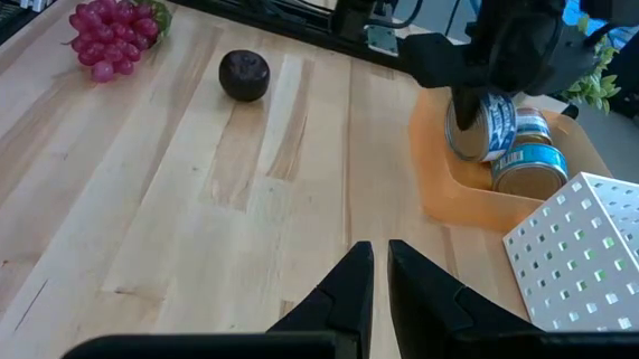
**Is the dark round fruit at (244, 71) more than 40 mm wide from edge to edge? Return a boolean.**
True

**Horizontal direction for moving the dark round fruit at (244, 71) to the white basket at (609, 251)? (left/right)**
Right.

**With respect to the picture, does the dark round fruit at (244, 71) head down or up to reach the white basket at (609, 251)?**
Down.

